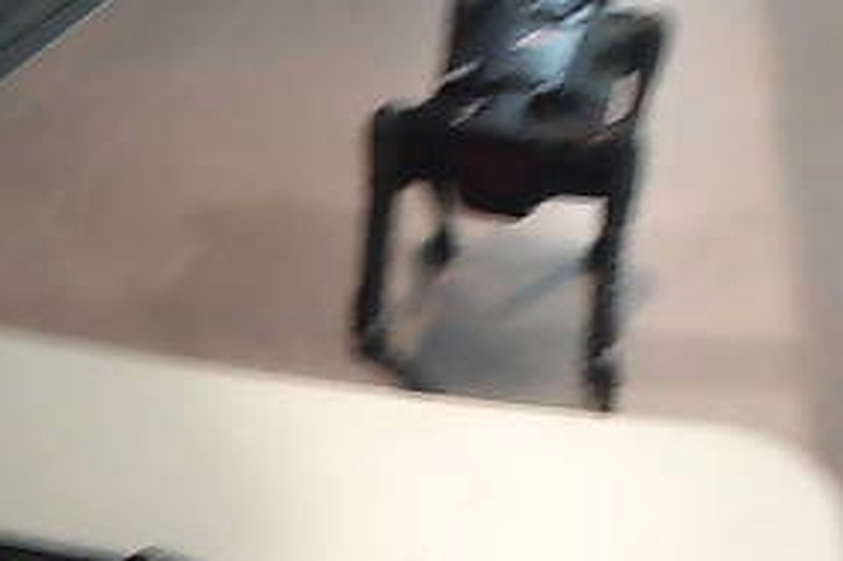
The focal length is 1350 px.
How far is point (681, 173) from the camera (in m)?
2.57
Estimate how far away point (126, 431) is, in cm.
56.3
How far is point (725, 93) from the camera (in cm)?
294.9
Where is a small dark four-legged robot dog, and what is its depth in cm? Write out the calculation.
Pixel: (529, 120)
Endpoints: (369, 163), (631, 199)
Apparent span = sqrt((631 - 369)**2 + (199 - 163)**2) = 264 px
Real span ~ 30.8 cm
Distance = focal length * real span / apparent span = 1350 * 30.8 / 264 = 157.5 cm
